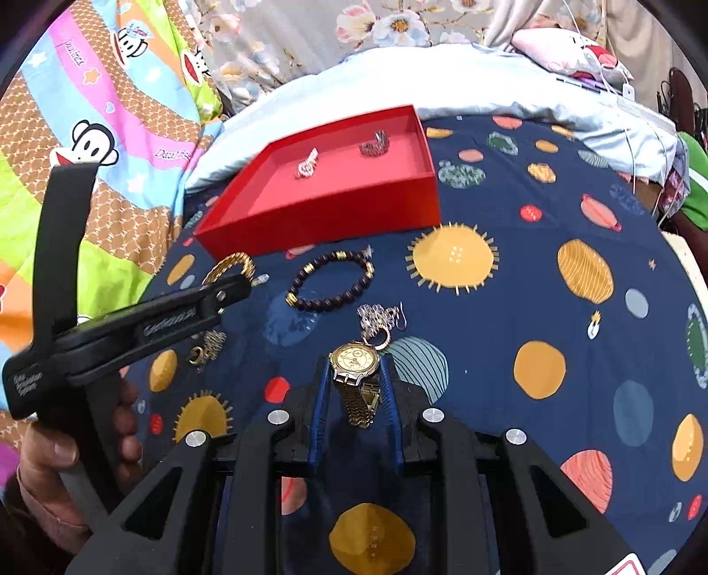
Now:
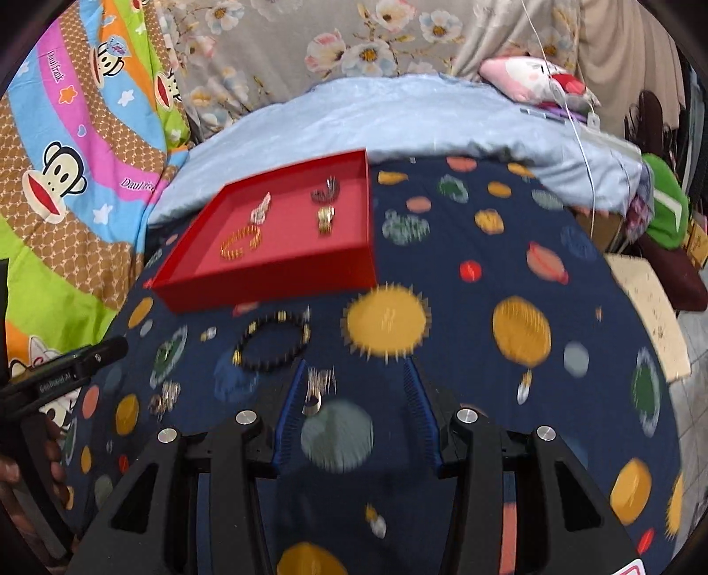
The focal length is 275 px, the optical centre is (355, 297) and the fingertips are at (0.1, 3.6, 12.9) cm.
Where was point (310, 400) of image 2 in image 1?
[378, 333]
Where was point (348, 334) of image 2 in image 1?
[414, 269]
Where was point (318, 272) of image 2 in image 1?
[381, 207]
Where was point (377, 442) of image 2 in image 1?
[452, 380]
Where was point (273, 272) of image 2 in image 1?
[334, 208]
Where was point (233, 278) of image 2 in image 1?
[287, 218]
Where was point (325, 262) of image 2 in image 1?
[388, 195]
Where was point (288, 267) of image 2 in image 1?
[350, 202]
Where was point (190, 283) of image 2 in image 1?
[241, 225]
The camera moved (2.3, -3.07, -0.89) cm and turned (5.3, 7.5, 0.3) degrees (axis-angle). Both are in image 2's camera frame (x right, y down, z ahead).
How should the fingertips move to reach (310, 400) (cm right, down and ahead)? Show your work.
Match in image 1: (378, 333)
Lens distortion: too large to triangulate
Depth by eye ≈ 18.3 cm
Right of the camera ≈ -3.2 cm
Down from the camera ≈ 7.2 cm
Offset = (right, down, depth) − fingertips = (-3.2, 7.2, 18.3) − (0.1, 3.6, 12.9) = (-3.3, 3.6, 5.4) cm
If I closed now, would that point be between the fingertips? no
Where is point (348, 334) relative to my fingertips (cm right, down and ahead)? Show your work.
Match in image 1: (414, 269)
Lens distortion: small
Corrected for the turn = (414, 269) rotated by (-5.3, -7.5, -0.3) degrees = (377, 295)
Parallax in y = 295 − 334 = -39 px
Pixels from centre = 295 − 297 = -2 px
Depth = (focal length × move down − pixels from centre × move ahead) / parallax = (275 × (-3.07) − (-2) × (-0.89)) / (-39) = (-844.25 − 1.78) / (-39) = -846.03 / (-39) = 21.7 cm
Right of the camera = (x − centre x) × depth / focal length = (348 − 355) × 21.7 / 275 = -0.6 cm
Down from the camera = (y − centre y) × depth / focal length = (334 − 297) × 21.7 / 275 = 2.9 cm
Offset = (right, down, depth) − fingertips = (-0.6, 2.9, 21.7) − (0.1, 3.6, 12.9) = (-0.7, -0.7, 8.8) cm
If I closed now, would that point be between the fingertips? no
